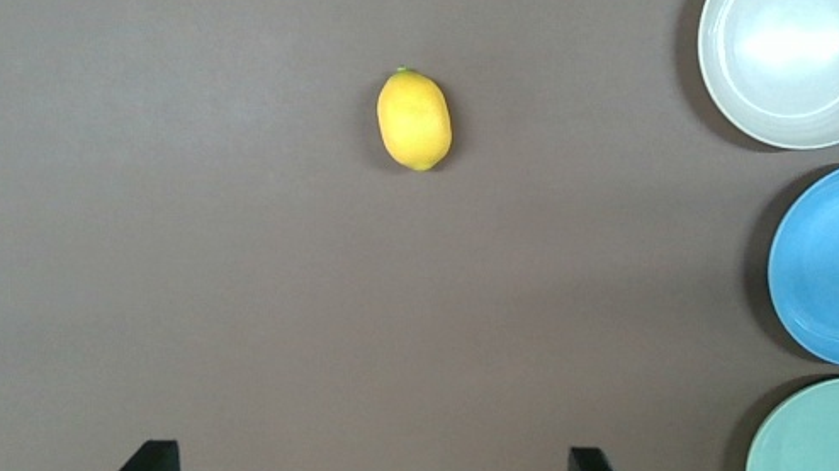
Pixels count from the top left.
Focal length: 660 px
Query: Jaw opening for the lemon? Measure in cm. Tell me briefly.
Result: It measures about 6.0 centimetres.
Query: Can you tell how far the lemon is from the camera? Measure in cm. Tell me briefly.
Result: Approximately 55.7 centimetres.
Query: I need the length of the lemon. Measure in cm. Tell me briefly.
Result: Approximately 8.8 centimetres.
